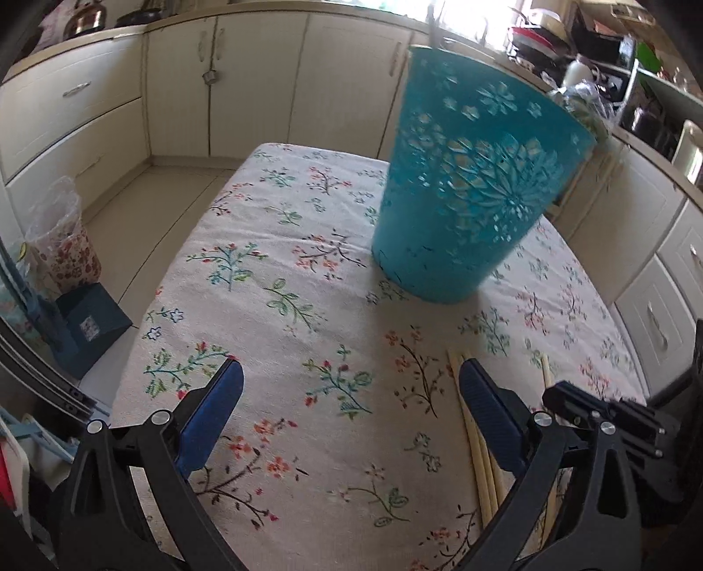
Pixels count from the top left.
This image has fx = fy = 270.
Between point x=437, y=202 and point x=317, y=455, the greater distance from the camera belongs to point x=437, y=202.
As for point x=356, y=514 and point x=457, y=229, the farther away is point x=457, y=229.
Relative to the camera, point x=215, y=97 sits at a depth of 80 cm.
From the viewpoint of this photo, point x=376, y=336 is 17 cm away.
